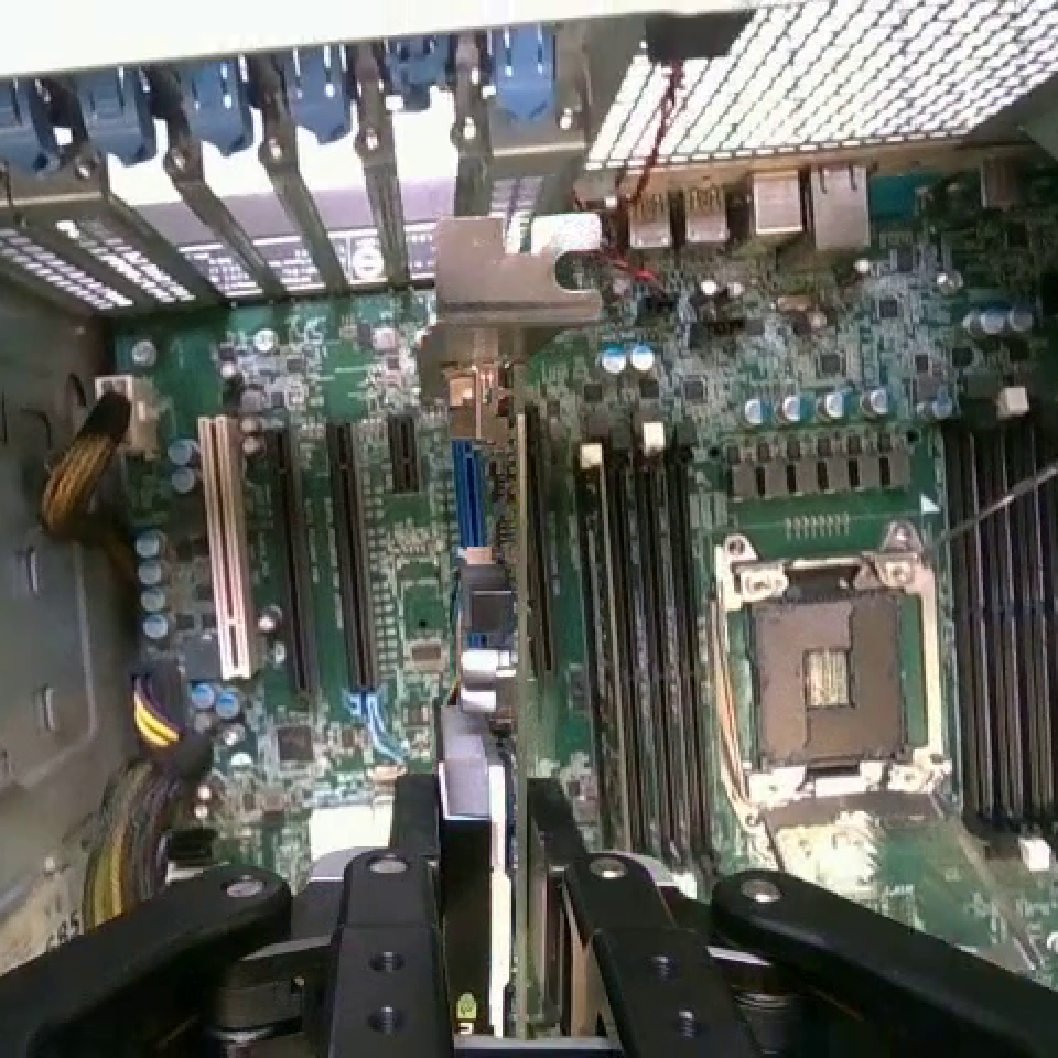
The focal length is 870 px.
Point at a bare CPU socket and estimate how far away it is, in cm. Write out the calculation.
Pixel: (838, 664)
Endpoints: (826, 600), (832, 765)
Size in the image = √((832 - 826)² + (765 - 600)²) = 165 px
Actual size ≈ 5.6 cm
Distance from the camera = focal length × actual size / size in the image = 870 × 5.6 / 165 = 29.5 cm
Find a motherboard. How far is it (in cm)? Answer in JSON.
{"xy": [768, 397], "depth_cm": 28.8}
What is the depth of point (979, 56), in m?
0.195
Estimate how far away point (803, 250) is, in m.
0.265
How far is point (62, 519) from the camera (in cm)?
23.2
